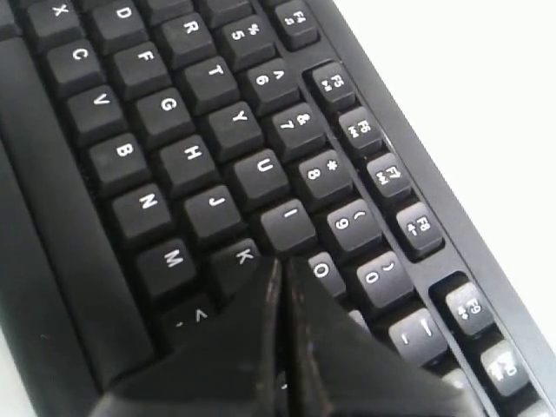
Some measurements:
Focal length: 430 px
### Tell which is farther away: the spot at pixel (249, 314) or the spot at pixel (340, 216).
the spot at pixel (340, 216)

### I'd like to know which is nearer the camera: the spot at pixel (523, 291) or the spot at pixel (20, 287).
the spot at pixel (20, 287)

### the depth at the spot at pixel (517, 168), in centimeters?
17.1 centimeters

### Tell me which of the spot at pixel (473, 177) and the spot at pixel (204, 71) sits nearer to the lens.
the spot at pixel (204, 71)

